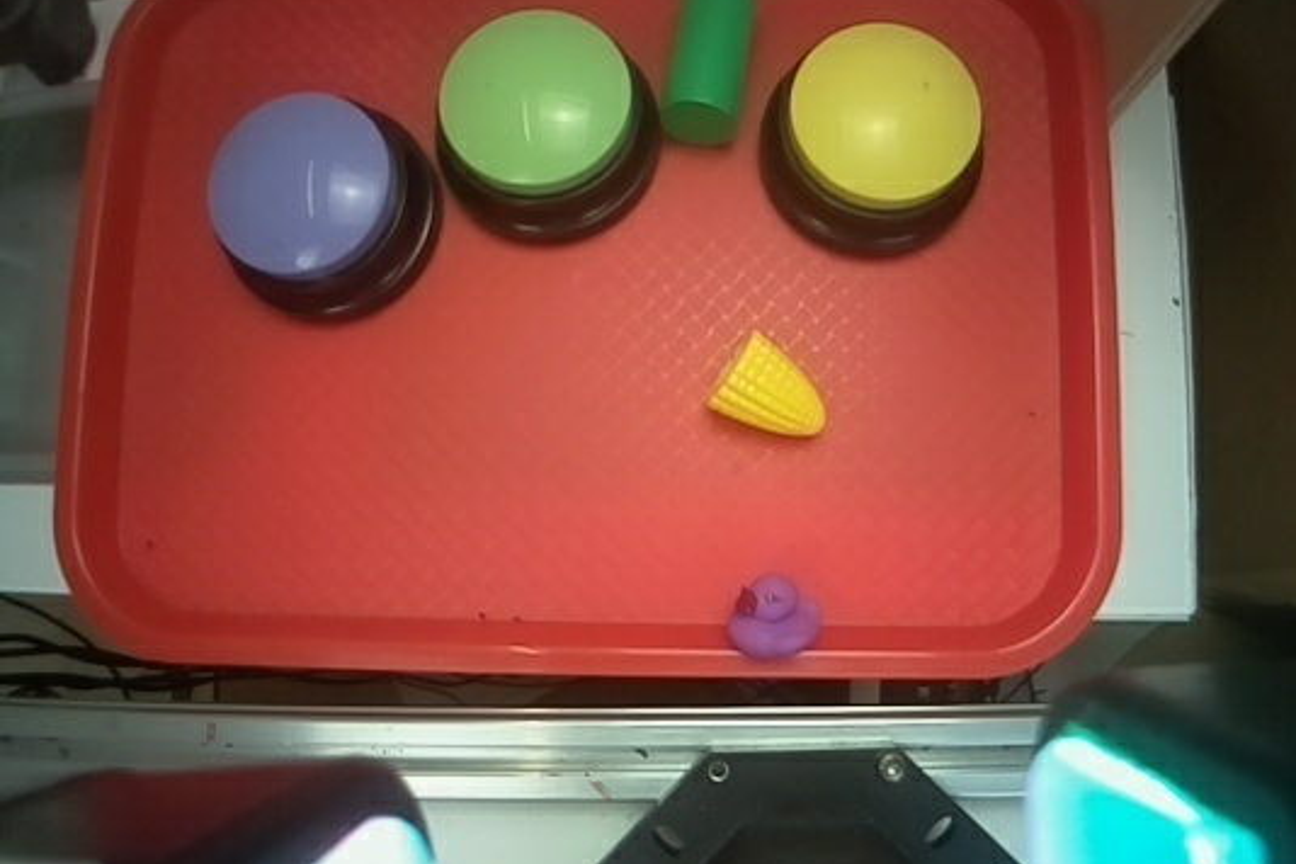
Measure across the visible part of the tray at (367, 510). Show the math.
True span: about 41.0 cm
Opposite edges: (71, 304), (1112, 304)
Apparent span = 1112 - 71 = 1041 px
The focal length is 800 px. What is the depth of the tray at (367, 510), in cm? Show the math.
Depth = focal length * true span / apparent span = 800 * 41.0 / 1041 = 31.5 cm
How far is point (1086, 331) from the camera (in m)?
0.307
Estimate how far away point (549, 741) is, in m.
0.293
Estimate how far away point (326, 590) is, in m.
0.303
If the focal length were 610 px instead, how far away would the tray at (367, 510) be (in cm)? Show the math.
Depth = focal length * true span / apparent span = 610 * 41.0 / 1041 = 24.0 cm
